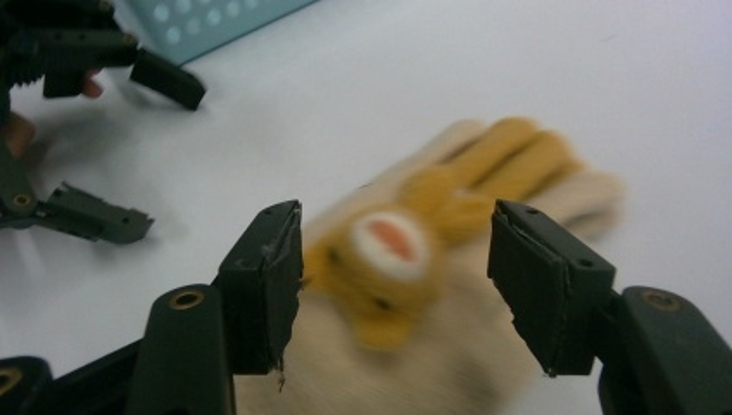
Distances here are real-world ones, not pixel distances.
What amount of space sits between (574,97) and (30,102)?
349 mm

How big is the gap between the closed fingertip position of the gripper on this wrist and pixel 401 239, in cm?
2.9

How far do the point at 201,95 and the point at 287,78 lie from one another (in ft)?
0.181

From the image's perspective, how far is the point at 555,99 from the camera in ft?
0.722

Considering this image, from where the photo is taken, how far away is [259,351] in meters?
0.069

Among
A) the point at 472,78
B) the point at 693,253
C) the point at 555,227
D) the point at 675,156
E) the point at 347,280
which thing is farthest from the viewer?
the point at 472,78

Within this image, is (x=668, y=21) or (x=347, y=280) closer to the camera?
(x=347, y=280)

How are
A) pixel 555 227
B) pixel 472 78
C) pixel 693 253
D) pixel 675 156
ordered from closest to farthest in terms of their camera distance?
pixel 555 227 → pixel 693 253 → pixel 675 156 → pixel 472 78

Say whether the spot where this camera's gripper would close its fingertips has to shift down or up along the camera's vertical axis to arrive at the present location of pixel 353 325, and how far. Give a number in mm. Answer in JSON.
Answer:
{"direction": "down", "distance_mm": 39}

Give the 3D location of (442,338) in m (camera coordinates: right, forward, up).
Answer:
(0.030, 0.145, -0.051)

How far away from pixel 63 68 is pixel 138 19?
0.065 metres

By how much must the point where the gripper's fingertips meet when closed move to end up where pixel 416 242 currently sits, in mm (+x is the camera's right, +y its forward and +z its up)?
(11, 29, -7)

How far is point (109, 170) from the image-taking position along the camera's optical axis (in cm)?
21.4

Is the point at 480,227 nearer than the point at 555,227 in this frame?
No

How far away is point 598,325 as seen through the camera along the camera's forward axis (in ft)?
0.220

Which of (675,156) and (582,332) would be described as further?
(675,156)

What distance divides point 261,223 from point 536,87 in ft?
0.672

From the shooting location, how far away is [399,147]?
20.8 cm

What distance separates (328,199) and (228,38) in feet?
0.540

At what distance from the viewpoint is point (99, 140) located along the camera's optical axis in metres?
0.228

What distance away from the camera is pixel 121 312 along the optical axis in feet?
0.550

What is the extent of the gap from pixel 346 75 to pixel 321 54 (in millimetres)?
30

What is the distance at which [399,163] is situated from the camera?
0.663ft

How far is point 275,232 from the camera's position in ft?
0.266

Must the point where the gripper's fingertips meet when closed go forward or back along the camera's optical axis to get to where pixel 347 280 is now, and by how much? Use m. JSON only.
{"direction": "forward", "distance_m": 0.030}

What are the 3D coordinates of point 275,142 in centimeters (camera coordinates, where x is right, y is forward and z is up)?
(-5.2, 21.7, 3.7)

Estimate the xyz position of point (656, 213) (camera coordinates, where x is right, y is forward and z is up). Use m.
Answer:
(0.136, 0.174, -0.003)
